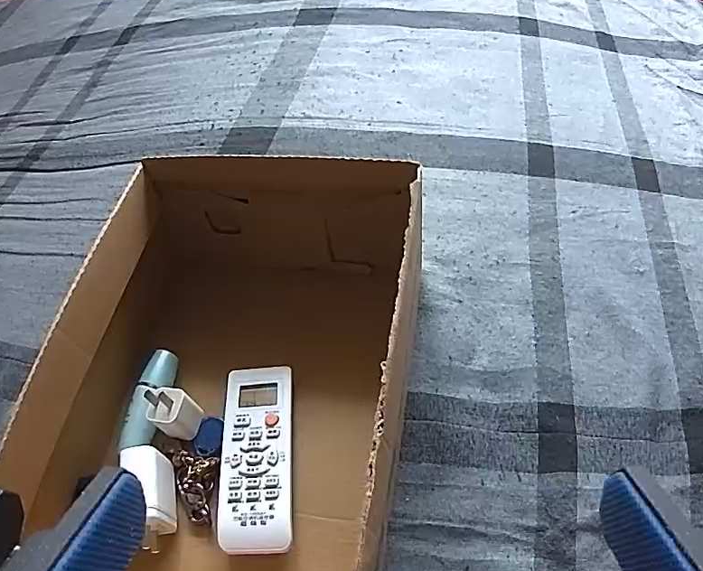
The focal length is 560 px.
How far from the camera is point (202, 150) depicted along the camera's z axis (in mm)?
585

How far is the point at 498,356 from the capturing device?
40.5cm

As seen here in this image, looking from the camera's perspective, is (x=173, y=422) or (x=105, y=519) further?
(x=173, y=422)

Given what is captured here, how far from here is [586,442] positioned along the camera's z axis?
0.353 m

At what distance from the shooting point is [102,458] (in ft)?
1.213

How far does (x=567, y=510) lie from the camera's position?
1.062 feet

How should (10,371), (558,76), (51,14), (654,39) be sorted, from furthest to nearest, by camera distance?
(51,14), (654,39), (558,76), (10,371)

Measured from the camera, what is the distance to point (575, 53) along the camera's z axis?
67.0 cm

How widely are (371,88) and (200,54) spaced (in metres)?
0.274

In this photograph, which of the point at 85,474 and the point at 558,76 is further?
the point at 558,76

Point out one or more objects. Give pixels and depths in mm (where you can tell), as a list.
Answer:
- open cardboard box (406,299)
- blue fob (207,435): 376 mm
- teal tube (154,375): 388 mm
- white remote (257,462): 343 mm

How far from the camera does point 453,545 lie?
320 millimetres

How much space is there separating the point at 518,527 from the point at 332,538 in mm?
121

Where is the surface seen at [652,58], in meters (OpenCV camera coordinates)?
(0.424, -0.331, 0.663)

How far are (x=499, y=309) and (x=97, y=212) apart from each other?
415 mm

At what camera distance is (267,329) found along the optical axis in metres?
0.433

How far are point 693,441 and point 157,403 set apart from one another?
15.30 inches

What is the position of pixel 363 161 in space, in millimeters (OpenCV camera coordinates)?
(8, -85, 375)
